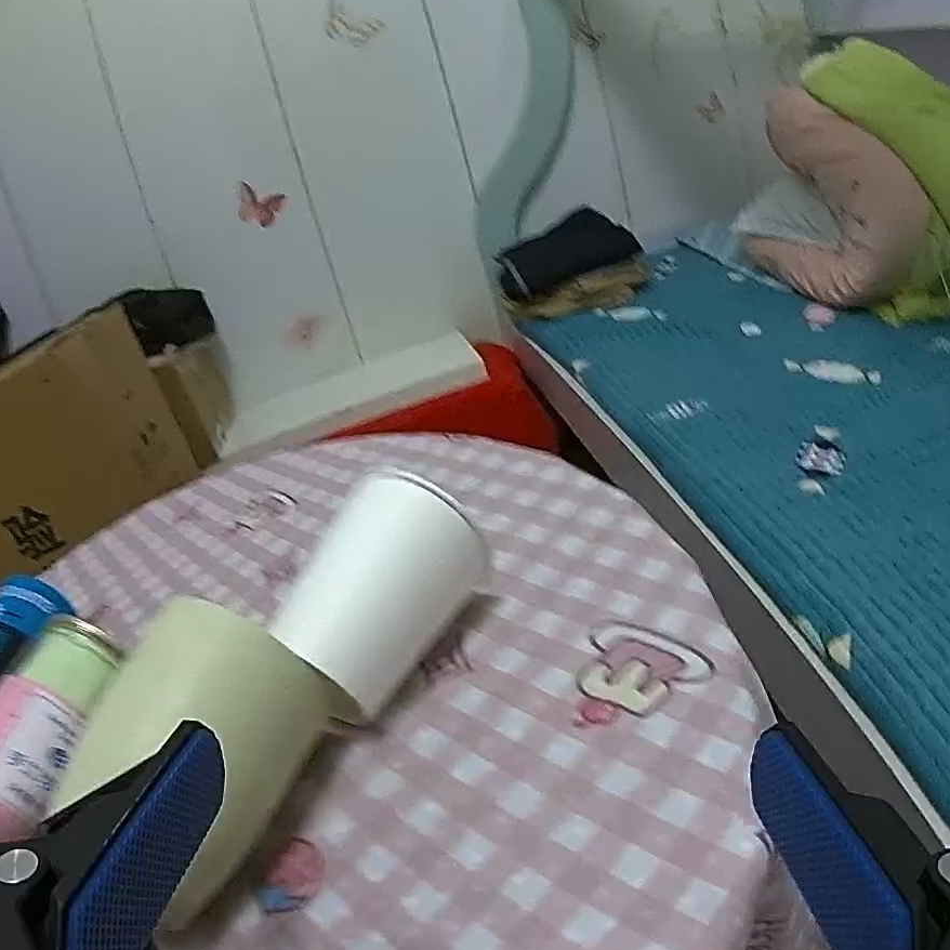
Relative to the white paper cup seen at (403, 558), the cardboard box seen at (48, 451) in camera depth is farther.
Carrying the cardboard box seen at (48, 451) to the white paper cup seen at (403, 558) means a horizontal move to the right in the frame.
